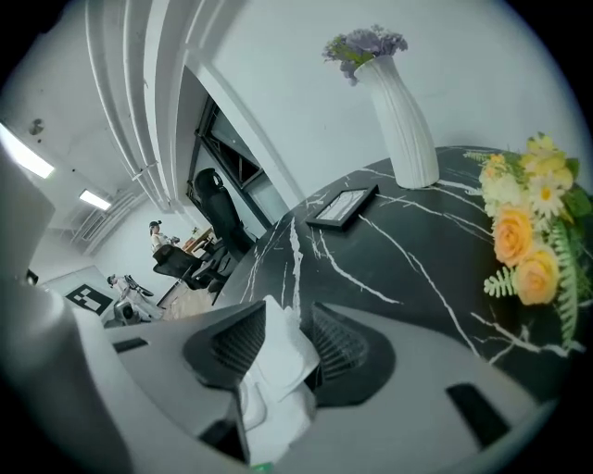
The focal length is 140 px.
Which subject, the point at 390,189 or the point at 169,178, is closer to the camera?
the point at 390,189

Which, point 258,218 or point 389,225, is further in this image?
point 258,218

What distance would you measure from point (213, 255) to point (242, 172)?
1192mm

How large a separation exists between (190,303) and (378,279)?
3.016 m

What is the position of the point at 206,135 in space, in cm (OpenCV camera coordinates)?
(-95.6, -114.6, 125.4)

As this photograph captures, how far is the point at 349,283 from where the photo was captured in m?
0.162

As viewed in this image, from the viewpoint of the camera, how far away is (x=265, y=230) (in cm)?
205.0

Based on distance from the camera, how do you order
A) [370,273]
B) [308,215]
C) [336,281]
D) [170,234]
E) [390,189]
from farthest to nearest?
[170,234] > [308,215] > [390,189] > [336,281] > [370,273]

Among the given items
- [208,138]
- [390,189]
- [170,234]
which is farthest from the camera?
[170,234]

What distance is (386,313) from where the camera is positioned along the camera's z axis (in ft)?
0.360

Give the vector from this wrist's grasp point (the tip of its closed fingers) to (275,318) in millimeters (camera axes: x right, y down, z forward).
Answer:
(-13, 66, 73)

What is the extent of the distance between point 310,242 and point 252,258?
0.185 metres

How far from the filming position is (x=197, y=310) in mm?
1764

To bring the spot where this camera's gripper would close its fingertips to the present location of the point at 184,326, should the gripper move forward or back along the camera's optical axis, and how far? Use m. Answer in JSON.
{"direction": "back", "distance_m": 0.055}

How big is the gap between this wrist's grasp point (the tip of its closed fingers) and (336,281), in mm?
98

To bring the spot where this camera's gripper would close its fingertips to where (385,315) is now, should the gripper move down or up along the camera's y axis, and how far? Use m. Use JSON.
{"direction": "down", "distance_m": 0.025}

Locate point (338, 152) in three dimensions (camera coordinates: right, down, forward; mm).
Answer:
(202, -344, 508)

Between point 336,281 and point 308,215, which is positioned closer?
point 336,281

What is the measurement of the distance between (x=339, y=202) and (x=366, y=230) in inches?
5.25

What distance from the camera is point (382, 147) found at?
39.8 cm

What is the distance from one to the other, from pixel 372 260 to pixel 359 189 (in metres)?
0.226

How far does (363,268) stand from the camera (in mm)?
166

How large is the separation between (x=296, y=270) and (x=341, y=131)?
1.754ft

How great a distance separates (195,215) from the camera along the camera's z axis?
3458 mm

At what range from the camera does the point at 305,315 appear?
6.36 inches

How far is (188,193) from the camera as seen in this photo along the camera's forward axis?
3.105 m

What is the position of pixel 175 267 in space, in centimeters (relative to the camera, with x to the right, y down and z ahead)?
(-147.6, 41.2, 148.7)
